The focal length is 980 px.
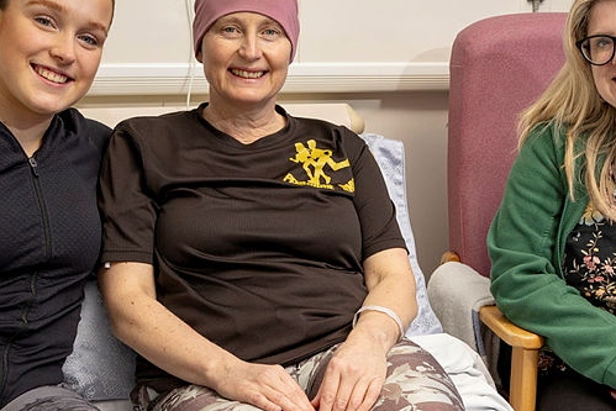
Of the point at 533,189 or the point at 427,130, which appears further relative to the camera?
the point at 427,130

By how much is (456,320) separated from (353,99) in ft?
2.73

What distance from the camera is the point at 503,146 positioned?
251 centimetres

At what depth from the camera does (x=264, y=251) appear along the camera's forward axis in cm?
188

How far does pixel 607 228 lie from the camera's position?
201 centimetres

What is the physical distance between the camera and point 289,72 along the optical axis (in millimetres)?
2687

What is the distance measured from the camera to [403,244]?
2.02 meters

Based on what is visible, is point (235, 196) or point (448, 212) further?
point (448, 212)

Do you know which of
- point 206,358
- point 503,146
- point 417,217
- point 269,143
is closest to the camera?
point 206,358

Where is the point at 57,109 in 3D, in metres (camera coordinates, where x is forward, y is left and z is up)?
(1.71, 0.43, 0.17)

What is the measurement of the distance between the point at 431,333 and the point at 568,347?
0.37 meters

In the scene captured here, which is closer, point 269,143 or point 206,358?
point 206,358

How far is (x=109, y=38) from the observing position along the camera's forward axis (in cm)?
262

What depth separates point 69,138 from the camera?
185cm

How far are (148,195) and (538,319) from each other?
0.83 m

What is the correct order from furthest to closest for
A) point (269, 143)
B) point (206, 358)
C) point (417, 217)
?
1. point (417, 217)
2. point (269, 143)
3. point (206, 358)

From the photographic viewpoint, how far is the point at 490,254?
214 centimetres

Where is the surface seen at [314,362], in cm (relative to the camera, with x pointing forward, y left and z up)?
(177, -1, -29)

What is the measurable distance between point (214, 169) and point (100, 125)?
276 millimetres

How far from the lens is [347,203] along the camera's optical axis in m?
1.98

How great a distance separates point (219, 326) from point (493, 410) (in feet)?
1.90

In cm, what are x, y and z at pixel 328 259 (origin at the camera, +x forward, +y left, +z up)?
(194, -4, -11)

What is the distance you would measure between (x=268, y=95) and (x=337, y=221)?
280 millimetres
